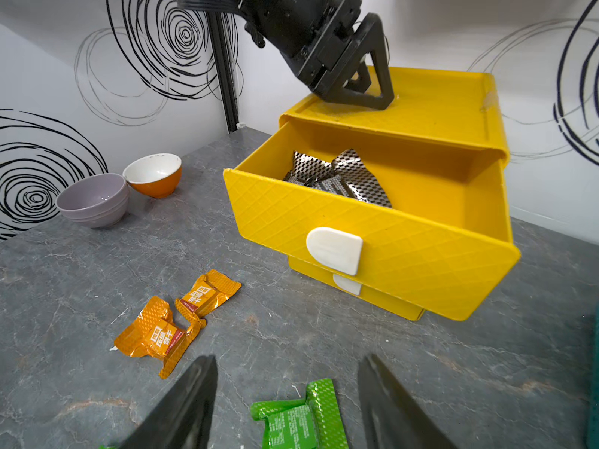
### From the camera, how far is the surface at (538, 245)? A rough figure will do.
424 mm.

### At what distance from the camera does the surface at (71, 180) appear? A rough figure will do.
552 mm.

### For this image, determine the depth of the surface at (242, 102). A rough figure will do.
802 mm.

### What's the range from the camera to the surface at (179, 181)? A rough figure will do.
579 mm.

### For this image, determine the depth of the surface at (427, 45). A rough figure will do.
461 mm.

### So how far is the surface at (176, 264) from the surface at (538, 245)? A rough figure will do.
587 mm.

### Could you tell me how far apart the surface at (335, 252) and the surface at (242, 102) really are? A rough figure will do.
767 mm.

